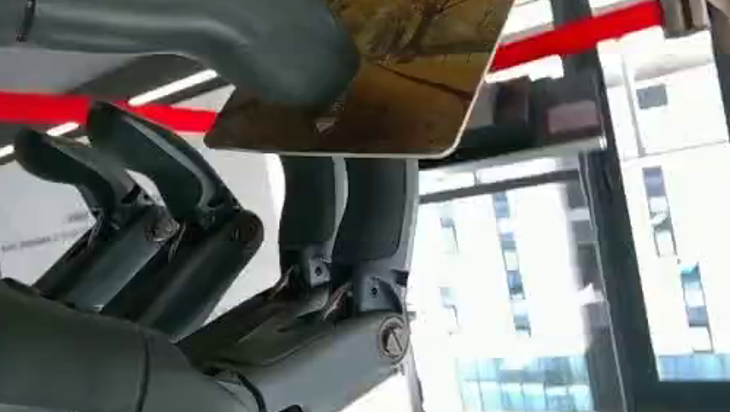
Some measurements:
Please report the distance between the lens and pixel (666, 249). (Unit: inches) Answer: Somewhere near 137.5 in.
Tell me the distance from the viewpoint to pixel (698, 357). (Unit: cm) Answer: I'd estimate 342.1 cm.
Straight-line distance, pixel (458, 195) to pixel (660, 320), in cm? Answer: Around 139.9 cm.
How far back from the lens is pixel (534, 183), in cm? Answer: That's 394.3 cm.
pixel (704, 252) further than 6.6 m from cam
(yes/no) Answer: no
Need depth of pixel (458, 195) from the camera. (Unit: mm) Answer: Approximately 4186 mm.
